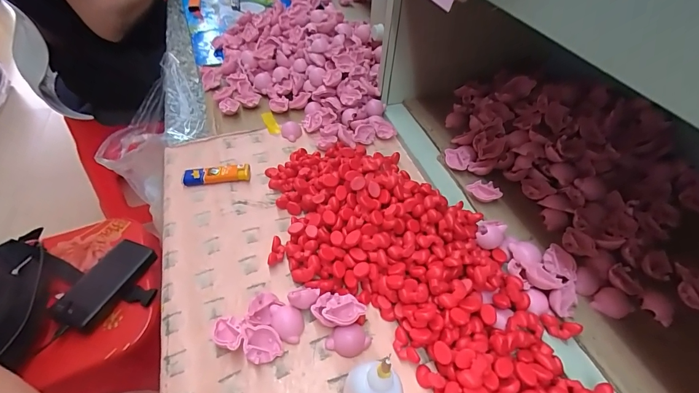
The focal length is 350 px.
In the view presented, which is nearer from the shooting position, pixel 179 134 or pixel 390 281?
pixel 390 281

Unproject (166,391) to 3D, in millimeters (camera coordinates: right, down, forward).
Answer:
(-145, 155, 282)

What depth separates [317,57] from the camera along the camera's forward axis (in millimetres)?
571

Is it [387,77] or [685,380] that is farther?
[387,77]

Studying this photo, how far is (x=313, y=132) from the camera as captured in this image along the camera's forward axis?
0.515 metres

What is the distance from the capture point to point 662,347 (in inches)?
12.25

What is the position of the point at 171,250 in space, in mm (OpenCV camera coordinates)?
(-187, 57, 371)

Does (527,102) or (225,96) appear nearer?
(527,102)

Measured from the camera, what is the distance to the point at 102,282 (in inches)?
23.27

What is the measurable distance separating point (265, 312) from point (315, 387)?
7.6 centimetres

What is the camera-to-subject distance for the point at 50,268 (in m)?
0.622

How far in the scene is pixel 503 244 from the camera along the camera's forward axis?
363 millimetres

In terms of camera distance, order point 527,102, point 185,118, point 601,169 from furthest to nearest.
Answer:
point 185,118 → point 527,102 → point 601,169

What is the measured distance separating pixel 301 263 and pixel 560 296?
0.793 feet

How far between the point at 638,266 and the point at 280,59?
1.870 ft

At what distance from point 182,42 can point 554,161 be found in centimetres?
76.4

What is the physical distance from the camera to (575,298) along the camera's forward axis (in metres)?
0.327

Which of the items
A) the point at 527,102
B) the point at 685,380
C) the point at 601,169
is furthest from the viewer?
the point at 527,102

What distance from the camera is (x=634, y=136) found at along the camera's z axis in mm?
441

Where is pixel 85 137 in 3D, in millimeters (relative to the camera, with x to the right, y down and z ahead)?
(-757, -170, 1014)

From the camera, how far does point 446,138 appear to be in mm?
512

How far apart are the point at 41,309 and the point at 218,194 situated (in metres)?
0.405

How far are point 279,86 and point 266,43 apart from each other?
0.111m
